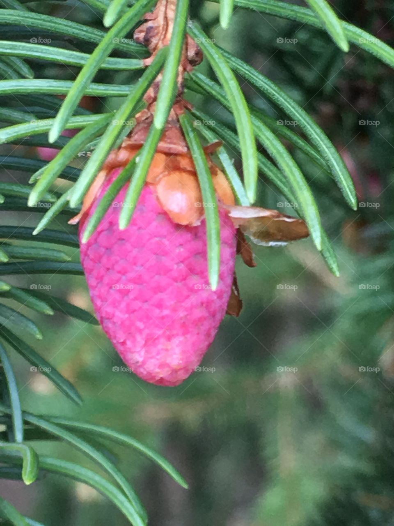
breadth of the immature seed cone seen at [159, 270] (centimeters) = 1.4
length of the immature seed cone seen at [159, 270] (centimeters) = 2.2
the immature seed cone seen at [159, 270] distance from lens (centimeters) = 8.4
